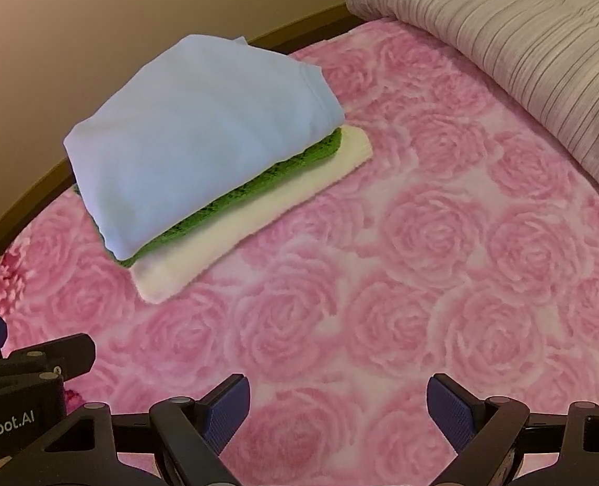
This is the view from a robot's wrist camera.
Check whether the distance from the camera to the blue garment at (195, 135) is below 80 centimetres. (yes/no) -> Yes
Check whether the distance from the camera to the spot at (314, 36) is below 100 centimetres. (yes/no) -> No
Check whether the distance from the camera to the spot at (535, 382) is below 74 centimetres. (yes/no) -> Yes
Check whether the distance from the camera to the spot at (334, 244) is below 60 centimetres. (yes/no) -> Yes
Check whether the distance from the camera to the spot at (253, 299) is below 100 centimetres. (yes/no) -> Yes
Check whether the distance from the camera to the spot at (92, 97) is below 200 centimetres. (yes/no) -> Yes
